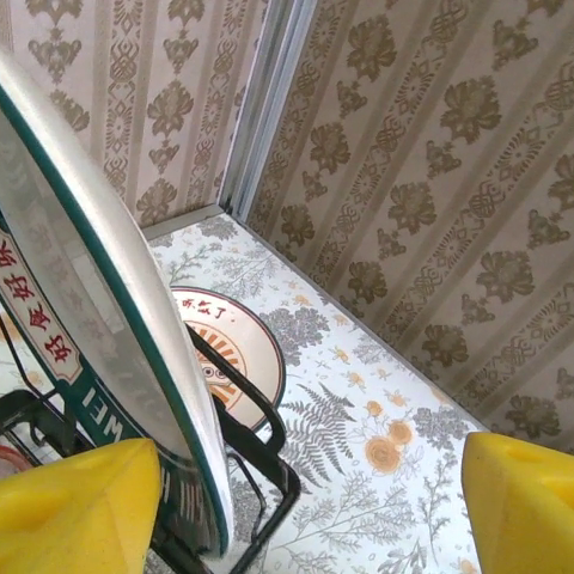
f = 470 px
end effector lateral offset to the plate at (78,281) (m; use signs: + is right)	-0.090
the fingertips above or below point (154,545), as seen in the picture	above
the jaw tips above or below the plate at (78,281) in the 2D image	below
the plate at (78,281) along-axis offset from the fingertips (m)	0.097
